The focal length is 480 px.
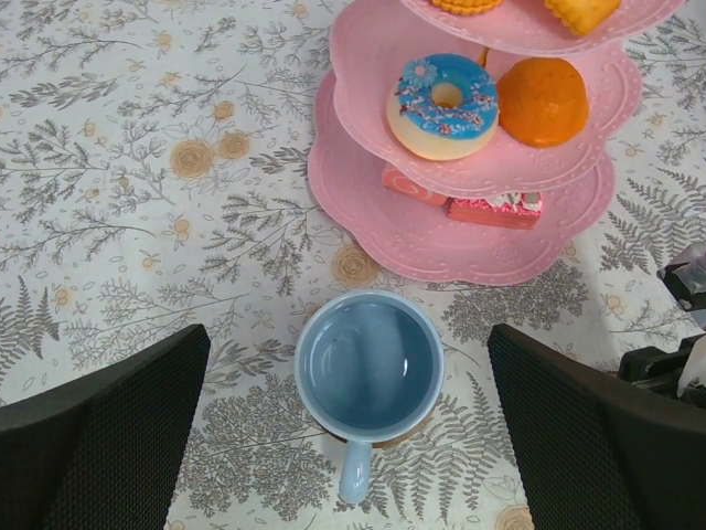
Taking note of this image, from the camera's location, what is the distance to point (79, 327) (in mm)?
397

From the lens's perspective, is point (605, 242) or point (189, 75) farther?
point (189, 75)

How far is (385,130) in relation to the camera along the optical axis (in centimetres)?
30.5

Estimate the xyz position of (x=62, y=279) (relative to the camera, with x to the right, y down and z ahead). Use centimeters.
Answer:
(-25.2, 1.3, 40.9)

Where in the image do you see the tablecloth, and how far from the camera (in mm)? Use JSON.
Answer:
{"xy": [53, 166], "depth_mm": 440}

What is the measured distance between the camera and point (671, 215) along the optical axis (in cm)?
40.0

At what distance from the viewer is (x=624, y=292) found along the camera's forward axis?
0.384m

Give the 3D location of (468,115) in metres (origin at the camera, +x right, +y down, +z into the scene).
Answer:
(0.068, -0.088, 0.278)

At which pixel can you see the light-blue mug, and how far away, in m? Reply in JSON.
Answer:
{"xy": [368, 364], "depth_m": 0.324}

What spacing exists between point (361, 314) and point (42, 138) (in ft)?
1.197

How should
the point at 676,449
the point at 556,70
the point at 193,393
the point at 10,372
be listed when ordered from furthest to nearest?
the point at 10,372
the point at 556,70
the point at 193,393
the point at 676,449

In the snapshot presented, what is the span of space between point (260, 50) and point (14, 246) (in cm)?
28.9

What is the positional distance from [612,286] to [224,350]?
0.322 meters

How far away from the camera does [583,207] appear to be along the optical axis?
15.38 inches

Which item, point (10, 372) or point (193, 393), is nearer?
point (193, 393)

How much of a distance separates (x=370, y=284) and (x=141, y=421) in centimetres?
30.0

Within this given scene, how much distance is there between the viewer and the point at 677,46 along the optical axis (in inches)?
17.52

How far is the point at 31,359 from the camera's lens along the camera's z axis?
0.392 meters

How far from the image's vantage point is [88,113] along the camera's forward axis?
0.454 metres
